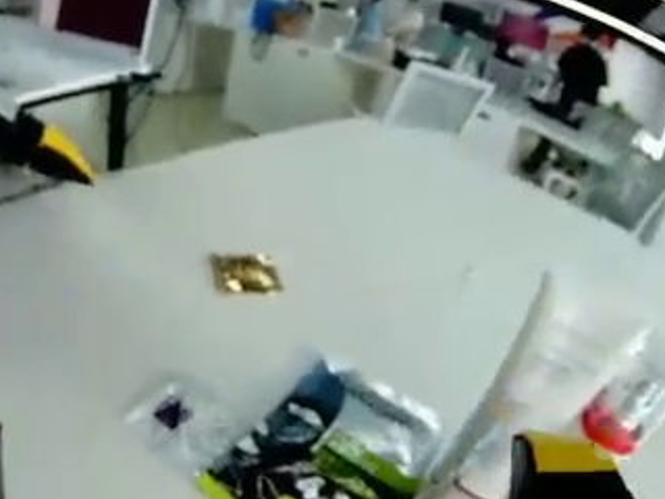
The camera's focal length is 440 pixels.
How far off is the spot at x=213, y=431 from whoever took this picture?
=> I'd estimate 26.8 centimeters.
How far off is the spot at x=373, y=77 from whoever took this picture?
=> I'd estimate 262.6 centimeters.
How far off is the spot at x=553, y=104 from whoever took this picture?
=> I'd estimate 327.2 centimeters.
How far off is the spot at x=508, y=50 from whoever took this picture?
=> I'd estimate 359.5 centimeters.
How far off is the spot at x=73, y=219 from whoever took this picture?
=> I'd estimate 42.5 centimeters.
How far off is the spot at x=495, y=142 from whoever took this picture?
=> I'd estimate 222.5 centimeters.
